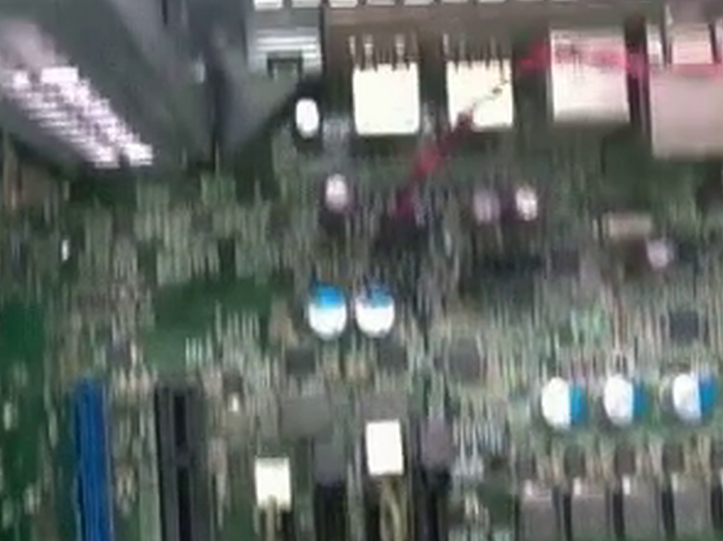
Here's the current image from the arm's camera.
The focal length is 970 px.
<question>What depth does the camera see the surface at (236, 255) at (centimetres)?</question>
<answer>19.9 cm</answer>
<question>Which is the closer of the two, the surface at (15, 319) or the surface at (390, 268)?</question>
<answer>the surface at (15, 319)</answer>
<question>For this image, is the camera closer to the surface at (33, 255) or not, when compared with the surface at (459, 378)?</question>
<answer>yes</answer>
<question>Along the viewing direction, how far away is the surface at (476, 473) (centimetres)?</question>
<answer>19.8 cm</answer>
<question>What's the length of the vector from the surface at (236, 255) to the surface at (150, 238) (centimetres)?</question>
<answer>1.8 cm</answer>
